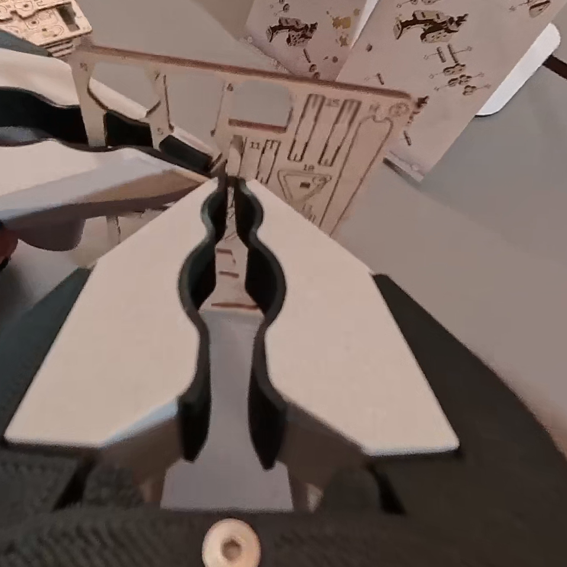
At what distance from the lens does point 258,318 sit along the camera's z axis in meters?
0.267

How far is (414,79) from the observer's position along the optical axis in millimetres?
293

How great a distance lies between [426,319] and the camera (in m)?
0.089

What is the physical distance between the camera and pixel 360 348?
8.2cm

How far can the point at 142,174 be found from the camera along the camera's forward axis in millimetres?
138

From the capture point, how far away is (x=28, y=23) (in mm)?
302

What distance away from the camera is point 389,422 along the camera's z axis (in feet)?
0.236
